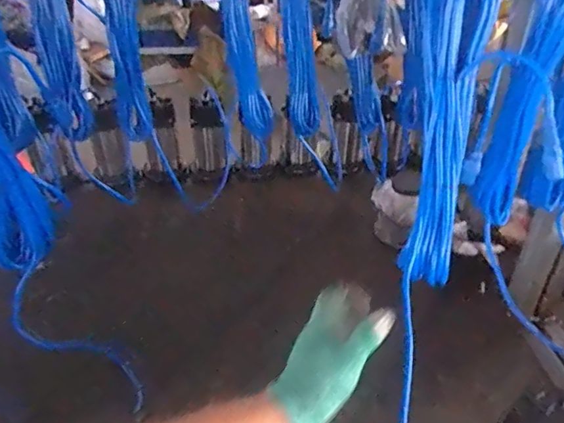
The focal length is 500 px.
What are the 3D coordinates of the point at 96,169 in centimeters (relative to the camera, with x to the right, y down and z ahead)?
(-48.2, -11.0, 134.3)

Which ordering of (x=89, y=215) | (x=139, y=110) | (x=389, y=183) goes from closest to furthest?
(x=139, y=110)
(x=389, y=183)
(x=89, y=215)

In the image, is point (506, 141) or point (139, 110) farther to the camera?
point (139, 110)

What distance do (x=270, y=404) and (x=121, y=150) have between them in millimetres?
1029

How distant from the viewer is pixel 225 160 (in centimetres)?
139.5

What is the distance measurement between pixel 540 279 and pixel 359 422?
43.1cm

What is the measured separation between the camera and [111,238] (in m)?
1.36

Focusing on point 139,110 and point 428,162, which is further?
point 139,110

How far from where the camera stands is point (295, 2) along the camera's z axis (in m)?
0.91

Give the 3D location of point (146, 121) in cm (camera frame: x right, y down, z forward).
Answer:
(-25.9, -17.3, 98.3)

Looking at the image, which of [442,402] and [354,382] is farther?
[442,402]

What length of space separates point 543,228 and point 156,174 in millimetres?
981

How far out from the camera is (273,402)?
0.45 m

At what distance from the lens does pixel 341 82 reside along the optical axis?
1.33m

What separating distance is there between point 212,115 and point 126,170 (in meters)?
0.28

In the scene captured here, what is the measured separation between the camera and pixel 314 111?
0.97 metres

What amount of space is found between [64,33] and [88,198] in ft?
1.71

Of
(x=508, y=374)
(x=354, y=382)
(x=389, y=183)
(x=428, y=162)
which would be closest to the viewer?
(x=354, y=382)

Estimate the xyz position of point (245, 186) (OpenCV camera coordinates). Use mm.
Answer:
(-100, -71, 1430)

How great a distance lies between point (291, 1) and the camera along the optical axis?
906mm

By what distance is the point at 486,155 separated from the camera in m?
0.68

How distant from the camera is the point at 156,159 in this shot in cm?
137.7

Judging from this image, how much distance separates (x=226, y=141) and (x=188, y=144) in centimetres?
10.2
